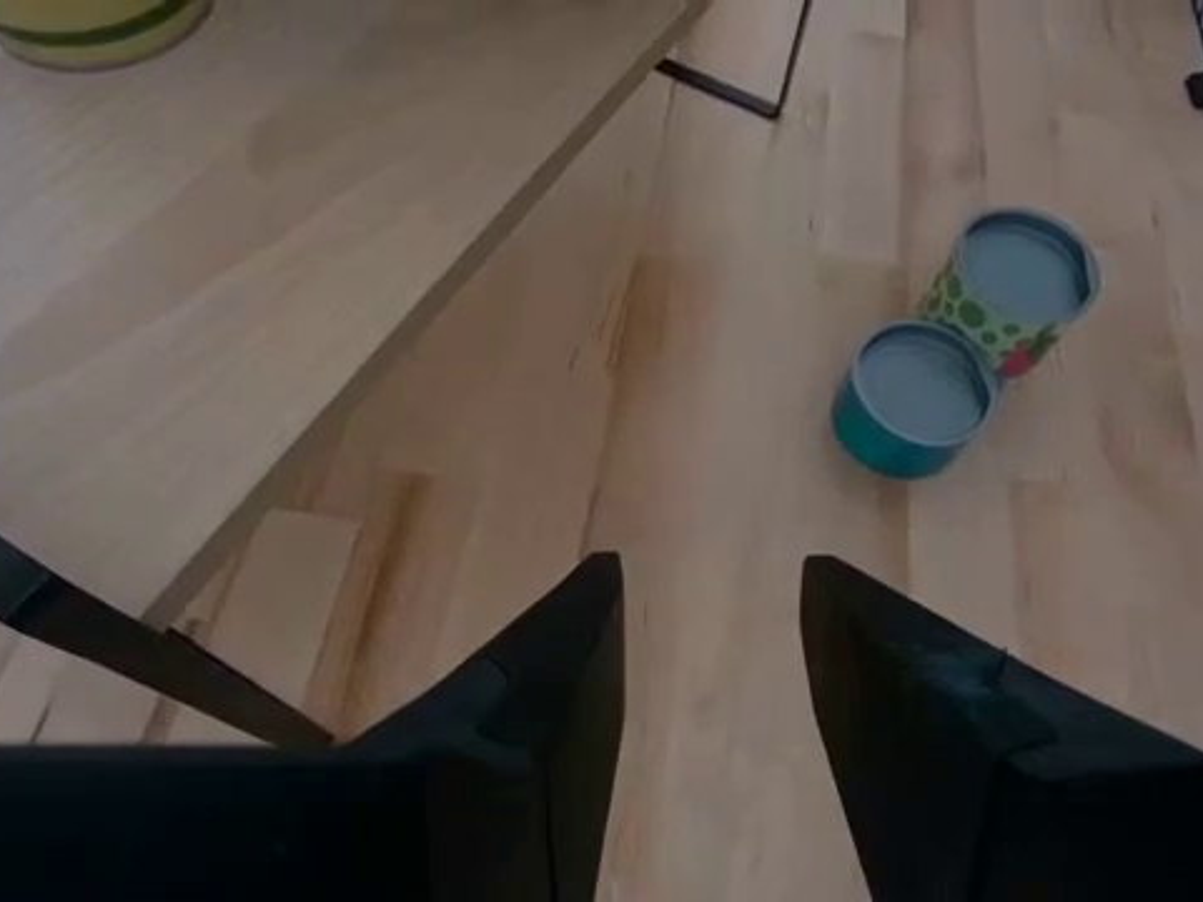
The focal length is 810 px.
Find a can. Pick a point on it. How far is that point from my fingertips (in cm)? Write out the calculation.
Where the fingertips would meet: at (727, 600), depth ≈ 11.0 cm
Can: at (916, 399), depth ≈ 35.0 cm
Forward = object depth - fingertip depth = 35.0 - 11.0 = 24.0 cm
Right of the fingertips ≈ 10.4 cm
Down from the fingertips ≈ -4.5 cm
Straight-line distance = √(forward² + right² + down²) = √(24.0² + 10.4² + (-4.5)²) = 26.5 cm
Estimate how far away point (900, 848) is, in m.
0.08
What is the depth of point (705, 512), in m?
0.34
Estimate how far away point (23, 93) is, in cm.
23.4
